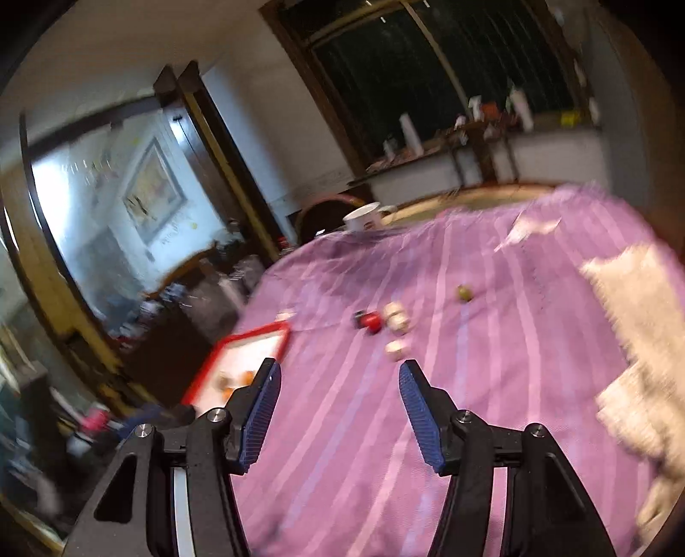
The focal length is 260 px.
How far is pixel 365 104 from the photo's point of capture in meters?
1.487

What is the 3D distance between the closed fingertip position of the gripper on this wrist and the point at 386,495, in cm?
17.1

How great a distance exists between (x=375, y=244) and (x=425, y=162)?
1179 millimetres

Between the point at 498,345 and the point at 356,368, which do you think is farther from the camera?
the point at 356,368

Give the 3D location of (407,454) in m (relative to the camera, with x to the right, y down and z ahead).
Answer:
(0.069, 0.159, 0.223)

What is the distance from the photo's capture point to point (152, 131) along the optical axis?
130.9 cm

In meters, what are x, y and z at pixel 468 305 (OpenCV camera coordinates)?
(0.195, 0.014, 0.360)

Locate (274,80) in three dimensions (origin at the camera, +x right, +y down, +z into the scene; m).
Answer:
(-0.487, -1.630, 1.453)

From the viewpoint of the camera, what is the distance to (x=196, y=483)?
0.045 m

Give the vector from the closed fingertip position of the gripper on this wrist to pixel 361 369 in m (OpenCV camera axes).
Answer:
(0.032, 0.069, 0.234)

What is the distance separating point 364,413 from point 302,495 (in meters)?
0.125

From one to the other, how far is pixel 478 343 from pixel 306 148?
6.301ft

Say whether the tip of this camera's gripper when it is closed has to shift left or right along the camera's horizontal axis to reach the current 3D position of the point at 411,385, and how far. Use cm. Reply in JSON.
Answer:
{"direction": "right", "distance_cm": 2.9}

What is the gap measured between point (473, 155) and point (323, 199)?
3.760ft

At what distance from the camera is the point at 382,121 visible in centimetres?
152.3

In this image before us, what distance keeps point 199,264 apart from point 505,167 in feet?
5.777

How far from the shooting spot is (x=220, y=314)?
3.176 ft

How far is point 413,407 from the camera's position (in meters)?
0.093

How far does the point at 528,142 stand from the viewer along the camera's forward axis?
1.087 meters

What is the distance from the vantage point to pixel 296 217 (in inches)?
84.52

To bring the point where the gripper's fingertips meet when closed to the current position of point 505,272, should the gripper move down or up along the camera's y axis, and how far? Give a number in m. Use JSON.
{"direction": "up", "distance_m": 0.075}

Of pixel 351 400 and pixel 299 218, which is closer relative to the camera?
pixel 351 400

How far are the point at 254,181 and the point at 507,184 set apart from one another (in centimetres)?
173.1

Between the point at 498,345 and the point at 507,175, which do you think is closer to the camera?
the point at 498,345

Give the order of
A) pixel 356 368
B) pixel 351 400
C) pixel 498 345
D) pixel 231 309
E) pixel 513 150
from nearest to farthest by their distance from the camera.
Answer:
1. pixel 498 345
2. pixel 351 400
3. pixel 356 368
4. pixel 231 309
5. pixel 513 150

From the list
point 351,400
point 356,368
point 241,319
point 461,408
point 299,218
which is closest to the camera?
point 461,408

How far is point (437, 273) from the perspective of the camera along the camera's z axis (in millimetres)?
457
